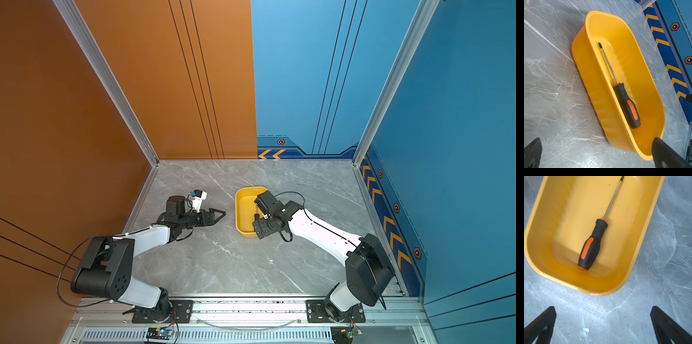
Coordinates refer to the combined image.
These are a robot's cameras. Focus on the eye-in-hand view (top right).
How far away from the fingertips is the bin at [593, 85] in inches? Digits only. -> 4
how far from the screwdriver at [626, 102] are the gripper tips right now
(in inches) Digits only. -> 6
